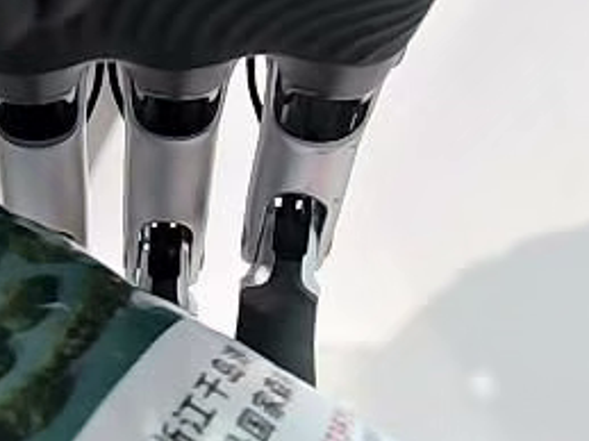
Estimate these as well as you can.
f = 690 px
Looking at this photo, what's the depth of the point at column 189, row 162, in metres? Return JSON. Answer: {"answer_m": 0.133}
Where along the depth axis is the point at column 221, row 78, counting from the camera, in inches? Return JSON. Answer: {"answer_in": 4.5}
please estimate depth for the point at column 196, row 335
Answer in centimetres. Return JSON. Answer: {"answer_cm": 8.3}
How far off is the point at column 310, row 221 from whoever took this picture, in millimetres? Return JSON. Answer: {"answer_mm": 139}
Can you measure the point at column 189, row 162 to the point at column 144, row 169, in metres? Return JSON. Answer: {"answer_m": 0.009}
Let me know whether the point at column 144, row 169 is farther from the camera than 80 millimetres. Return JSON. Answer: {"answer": true}
